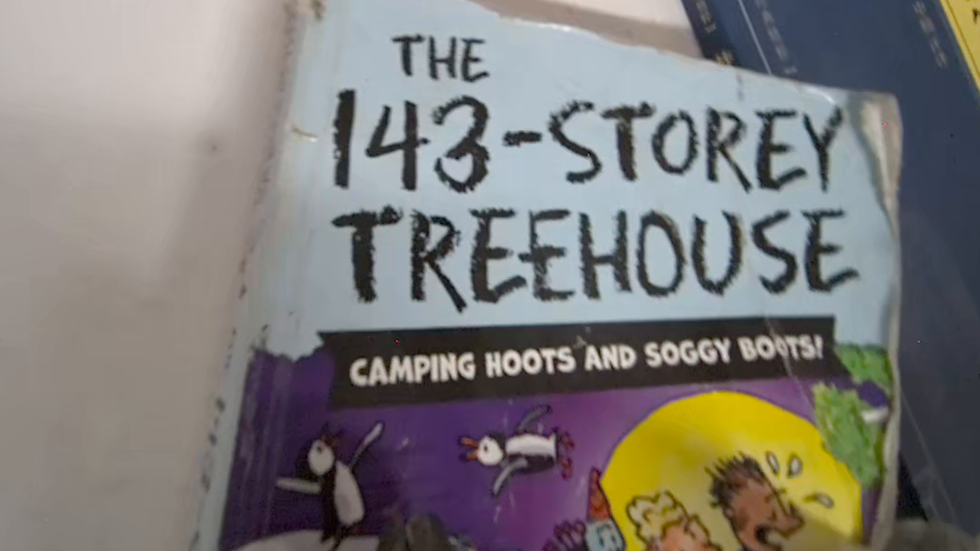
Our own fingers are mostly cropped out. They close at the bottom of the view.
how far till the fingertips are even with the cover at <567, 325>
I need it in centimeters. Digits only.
3.7
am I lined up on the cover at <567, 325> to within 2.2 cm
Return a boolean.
False
